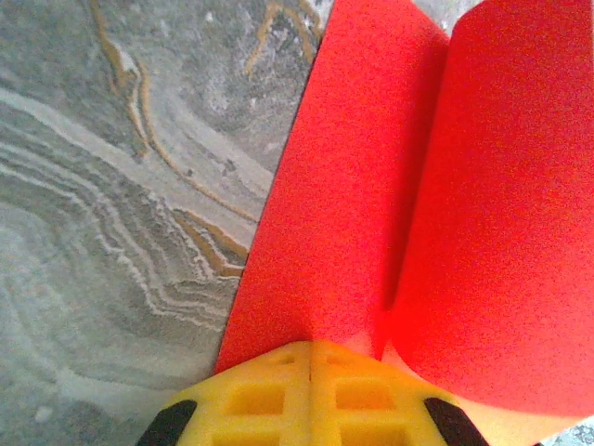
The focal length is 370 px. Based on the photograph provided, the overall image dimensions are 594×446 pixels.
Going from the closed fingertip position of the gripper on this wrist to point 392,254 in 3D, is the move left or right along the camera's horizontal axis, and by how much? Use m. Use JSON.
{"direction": "right", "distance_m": 0.022}

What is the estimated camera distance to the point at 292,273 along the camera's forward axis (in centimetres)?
7.8

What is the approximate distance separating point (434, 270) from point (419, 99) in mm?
37

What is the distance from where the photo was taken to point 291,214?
0.238 ft

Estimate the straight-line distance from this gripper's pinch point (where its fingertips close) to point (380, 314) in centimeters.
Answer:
2.3

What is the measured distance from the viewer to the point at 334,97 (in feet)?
0.222

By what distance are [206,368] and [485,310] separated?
0.056 meters

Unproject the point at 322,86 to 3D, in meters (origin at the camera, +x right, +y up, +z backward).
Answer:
(0.004, 0.025, -0.066)

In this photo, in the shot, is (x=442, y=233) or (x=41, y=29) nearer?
(x=41, y=29)

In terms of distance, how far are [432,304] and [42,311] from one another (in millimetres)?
68

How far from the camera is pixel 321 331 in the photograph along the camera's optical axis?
0.088 m

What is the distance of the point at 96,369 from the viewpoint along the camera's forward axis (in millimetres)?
61

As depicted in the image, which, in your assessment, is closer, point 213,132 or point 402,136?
point 213,132

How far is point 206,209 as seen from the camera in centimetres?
6.2

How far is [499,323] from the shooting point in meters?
0.064

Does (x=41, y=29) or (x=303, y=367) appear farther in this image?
(x=303, y=367)

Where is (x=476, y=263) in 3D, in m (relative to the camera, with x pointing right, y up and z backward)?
(0.032, -0.007, -0.066)

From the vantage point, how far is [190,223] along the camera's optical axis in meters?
0.061

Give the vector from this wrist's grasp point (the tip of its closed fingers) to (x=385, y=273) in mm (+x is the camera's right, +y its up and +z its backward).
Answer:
(20, 22, 0)

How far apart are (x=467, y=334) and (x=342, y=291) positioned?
2.9 centimetres

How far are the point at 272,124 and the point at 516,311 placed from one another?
0.174ft

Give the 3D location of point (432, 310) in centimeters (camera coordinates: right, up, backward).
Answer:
(2.7, -1.8, -7.4)

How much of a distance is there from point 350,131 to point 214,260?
0.036m

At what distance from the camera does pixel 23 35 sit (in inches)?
1.60
